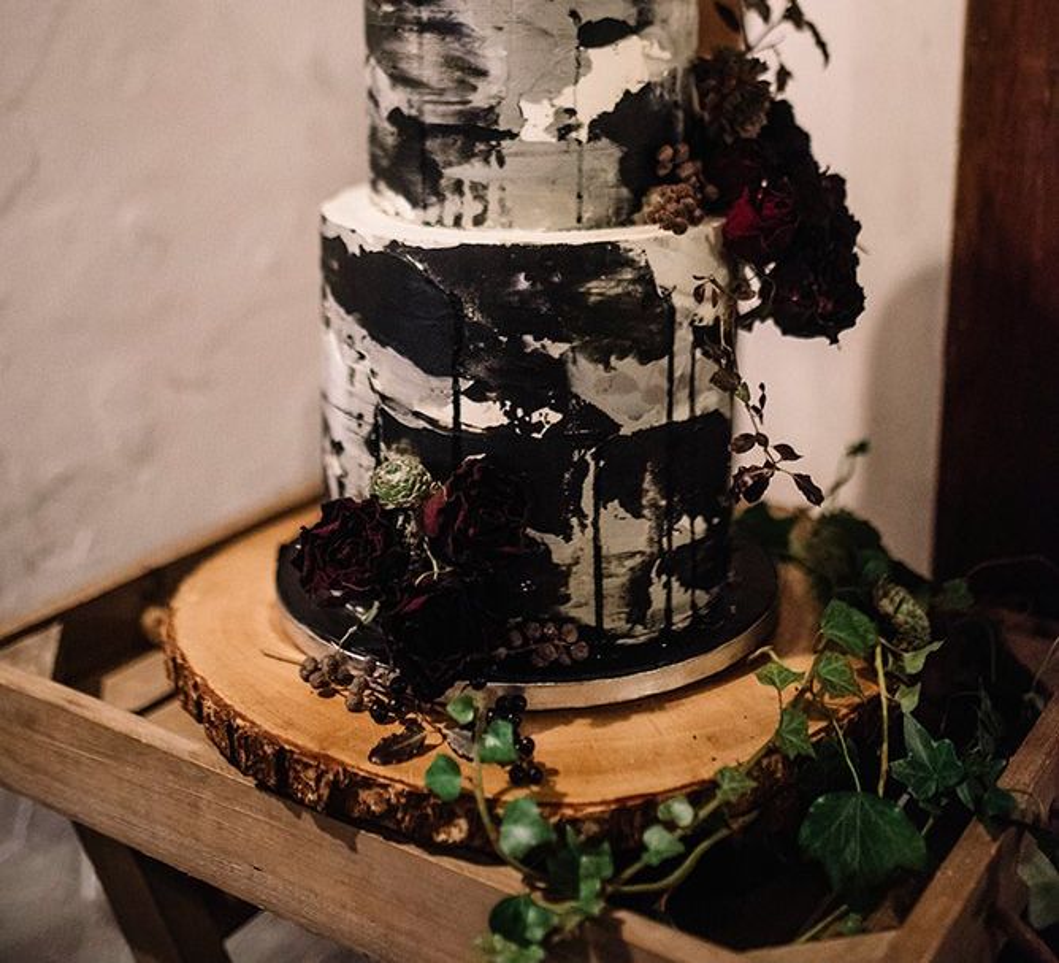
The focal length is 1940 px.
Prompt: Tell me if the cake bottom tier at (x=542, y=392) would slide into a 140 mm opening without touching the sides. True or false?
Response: False.

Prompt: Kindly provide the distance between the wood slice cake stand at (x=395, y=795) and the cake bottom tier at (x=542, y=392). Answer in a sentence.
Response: Measured in 3D, the distance from the wood slice cake stand at (x=395, y=795) to the cake bottom tier at (x=542, y=392) is 210 mm.

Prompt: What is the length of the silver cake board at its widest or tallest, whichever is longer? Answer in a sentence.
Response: Judging from the image, the silver cake board is about 250 mm long.

